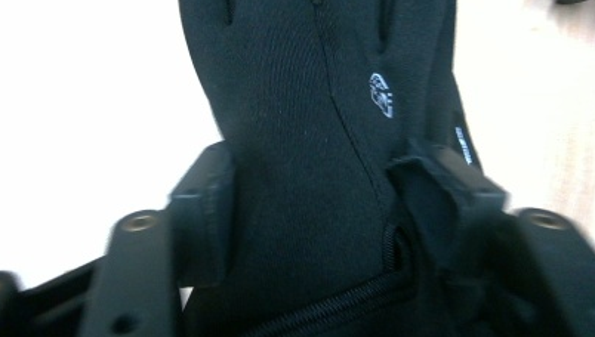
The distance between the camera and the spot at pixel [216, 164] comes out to 8.7 centimetres.
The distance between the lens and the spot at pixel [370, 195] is 9.2 centimetres.
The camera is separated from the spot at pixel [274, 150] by 9.3 centimetres.
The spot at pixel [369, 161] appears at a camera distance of 9.4 centimetres.
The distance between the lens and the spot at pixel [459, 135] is 10.8 centimetres.
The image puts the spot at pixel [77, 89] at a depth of 12.1 centimetres.
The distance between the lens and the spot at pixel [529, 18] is 14.3 centimetres.
